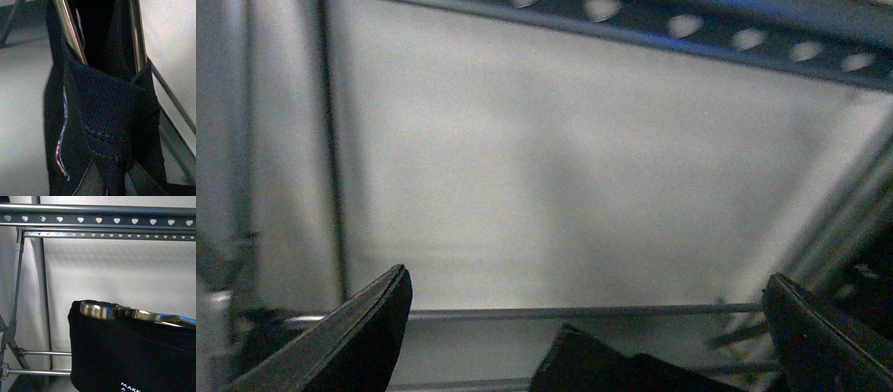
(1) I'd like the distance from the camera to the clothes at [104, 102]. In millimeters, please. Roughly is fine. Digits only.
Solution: 68
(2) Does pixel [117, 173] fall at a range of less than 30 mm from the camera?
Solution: No
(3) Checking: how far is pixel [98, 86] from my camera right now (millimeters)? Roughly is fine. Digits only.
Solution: 67
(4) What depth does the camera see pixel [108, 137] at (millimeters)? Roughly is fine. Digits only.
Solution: 68
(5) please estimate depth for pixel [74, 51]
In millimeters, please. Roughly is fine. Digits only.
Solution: 84
